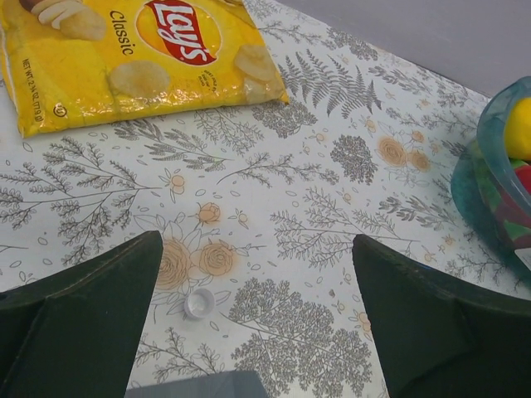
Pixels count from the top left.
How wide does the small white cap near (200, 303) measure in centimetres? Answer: 2.3
